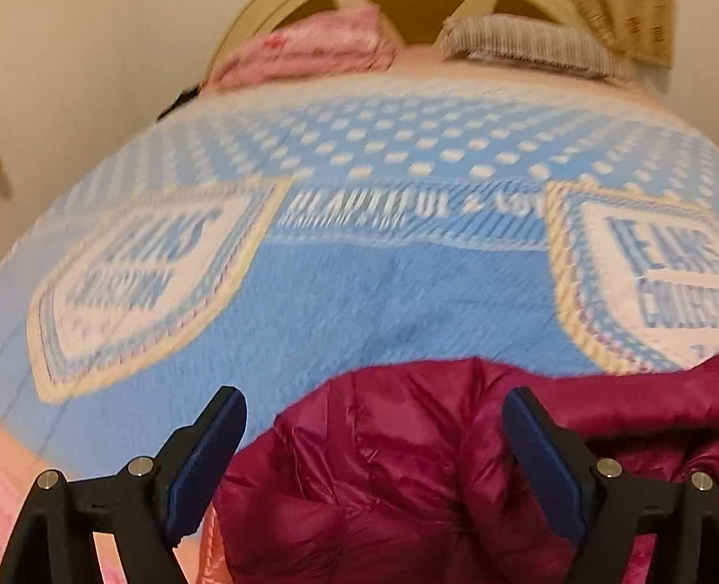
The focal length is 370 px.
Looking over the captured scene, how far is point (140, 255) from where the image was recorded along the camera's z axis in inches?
13.86

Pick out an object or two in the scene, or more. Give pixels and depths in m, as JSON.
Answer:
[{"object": "magenta puffer jacket", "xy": [428, 504], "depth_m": 0.135}, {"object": "blue blanket", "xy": [381, 290], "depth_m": 0.276}, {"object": "striped pillow", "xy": [536, 40], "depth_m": 0.847}, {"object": "folded pink cloth", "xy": [308, 43], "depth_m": 0.895}]

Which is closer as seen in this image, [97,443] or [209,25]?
[97,443]

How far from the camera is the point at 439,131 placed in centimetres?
50.9

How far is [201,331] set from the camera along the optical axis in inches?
10.36

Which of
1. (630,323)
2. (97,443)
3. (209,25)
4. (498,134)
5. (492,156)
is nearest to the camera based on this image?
(97,443)

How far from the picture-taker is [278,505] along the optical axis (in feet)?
0.46

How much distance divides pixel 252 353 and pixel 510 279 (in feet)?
0.66

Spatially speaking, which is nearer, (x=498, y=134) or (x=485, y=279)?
(x=485, y=279)

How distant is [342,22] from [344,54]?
0.27 m

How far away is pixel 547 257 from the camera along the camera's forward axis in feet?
0.94

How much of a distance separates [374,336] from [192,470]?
0.18 metres

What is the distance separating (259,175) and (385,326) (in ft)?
1.00

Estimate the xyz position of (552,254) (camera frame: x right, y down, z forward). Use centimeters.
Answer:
(16.8, -3.3, 28.7)

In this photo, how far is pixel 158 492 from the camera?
0.204 feet

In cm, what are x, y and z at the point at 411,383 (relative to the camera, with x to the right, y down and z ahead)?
(2.7, 4.7, 18.3)

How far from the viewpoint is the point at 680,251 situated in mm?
275

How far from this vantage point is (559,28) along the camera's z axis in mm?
845
